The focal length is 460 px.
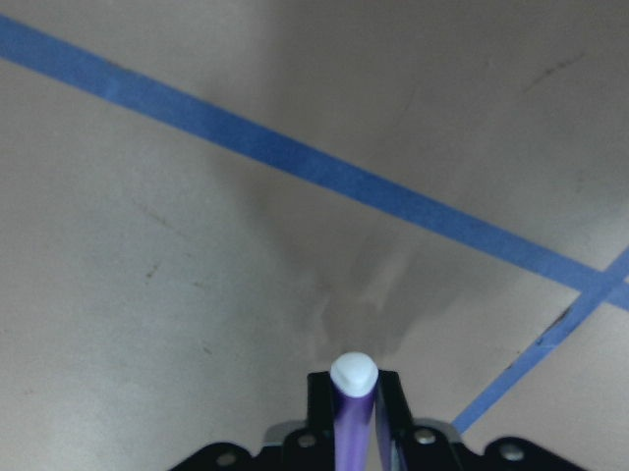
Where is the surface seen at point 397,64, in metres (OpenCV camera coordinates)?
(0.020, -0.044, 0.116)

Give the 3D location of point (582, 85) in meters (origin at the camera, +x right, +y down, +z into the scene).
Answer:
(0.071, -0.041, 0.122)

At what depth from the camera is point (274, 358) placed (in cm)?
17.4

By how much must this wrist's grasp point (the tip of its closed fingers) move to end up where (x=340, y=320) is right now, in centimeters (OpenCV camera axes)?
(-0.4, -2.7, 0.5)

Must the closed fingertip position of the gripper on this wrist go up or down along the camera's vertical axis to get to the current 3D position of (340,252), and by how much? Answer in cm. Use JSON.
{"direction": "up", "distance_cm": 5.2}

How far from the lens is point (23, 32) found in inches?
4.18

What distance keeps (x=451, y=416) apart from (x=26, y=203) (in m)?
0.184

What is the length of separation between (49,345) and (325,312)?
99 mm

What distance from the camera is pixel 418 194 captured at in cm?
13.8

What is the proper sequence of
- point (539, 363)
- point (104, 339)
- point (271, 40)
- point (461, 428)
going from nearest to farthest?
point (271, 40), point (104, 339), point (539, 363), point (461, 428)

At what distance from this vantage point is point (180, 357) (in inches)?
6.70

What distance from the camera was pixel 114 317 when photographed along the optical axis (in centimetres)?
15.7

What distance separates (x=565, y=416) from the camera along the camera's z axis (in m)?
0.209

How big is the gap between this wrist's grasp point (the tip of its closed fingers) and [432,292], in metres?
0.047

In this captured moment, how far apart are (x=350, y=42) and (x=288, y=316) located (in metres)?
0.093

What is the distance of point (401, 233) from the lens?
14.6cm

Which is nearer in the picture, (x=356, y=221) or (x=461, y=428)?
(x=356, y=221)

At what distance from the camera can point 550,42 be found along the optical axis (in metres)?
0.116

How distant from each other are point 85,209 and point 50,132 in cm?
2.4

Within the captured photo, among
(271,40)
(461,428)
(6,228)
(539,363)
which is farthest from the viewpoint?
(461,428)

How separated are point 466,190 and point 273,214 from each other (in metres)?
0.059

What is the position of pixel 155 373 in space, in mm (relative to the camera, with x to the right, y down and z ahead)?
(-62, 52, 174)

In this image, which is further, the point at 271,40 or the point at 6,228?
the point at 6,228

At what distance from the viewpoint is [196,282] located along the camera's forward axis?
5.94 inches

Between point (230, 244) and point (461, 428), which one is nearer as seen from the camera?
point (230, 244)

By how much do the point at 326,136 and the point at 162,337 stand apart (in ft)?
0.309

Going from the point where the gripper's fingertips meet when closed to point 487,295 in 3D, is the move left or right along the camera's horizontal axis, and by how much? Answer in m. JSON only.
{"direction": "right", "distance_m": 0.049}
